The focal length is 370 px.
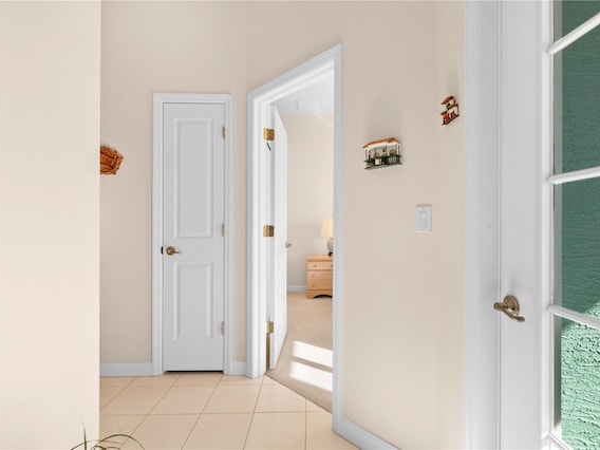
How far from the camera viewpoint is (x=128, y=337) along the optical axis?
9.48 ft

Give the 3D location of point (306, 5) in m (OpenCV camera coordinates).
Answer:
(0.04, -1.34, 2.29)

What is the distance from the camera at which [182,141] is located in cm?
287

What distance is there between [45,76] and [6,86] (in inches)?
6.5

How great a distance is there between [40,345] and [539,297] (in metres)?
1.38

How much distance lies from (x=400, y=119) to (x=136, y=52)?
2.22 m

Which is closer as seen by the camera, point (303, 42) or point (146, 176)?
point (303, 42)

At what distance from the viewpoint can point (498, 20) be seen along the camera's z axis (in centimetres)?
120

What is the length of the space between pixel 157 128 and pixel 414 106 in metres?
2.01

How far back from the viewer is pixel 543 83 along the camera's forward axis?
997 mm

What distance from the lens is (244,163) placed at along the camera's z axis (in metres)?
2.81

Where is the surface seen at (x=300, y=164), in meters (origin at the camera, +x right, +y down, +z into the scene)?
(0.01, -0.98, 6.04)

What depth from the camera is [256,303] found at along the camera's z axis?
2.76 m

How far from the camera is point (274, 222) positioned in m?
3.01

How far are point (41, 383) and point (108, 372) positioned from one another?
208 cm

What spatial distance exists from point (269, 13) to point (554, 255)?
2385 mm

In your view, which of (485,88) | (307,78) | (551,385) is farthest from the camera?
(307,78)

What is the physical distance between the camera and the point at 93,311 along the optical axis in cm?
134

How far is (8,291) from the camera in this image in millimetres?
946

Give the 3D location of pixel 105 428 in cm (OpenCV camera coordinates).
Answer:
(-108, 113, 213)

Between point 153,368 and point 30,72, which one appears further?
point 153,368

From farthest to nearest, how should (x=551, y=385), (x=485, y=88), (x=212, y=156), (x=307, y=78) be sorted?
1. (x=212, y=156)
2. (x=307, y=78)
3. (x=485, y=88)
4. (x=551, y=385)

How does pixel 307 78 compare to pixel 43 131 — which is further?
pixel 307 78
